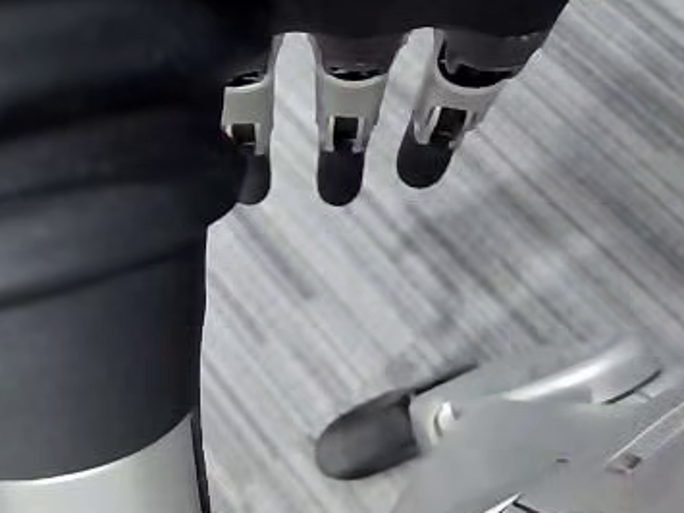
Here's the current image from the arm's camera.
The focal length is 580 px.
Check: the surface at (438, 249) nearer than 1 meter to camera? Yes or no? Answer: Yes.
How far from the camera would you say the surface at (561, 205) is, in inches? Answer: Roughly 24.3 inches.
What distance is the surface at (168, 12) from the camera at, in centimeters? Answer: Somewhere near 4.6 centimeters.
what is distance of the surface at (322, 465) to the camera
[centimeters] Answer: About 58.6 centimeters from the camera.
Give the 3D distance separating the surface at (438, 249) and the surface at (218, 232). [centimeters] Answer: ~24.9 centimeters
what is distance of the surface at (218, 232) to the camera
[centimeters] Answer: 68.2 centimeters from the camera.
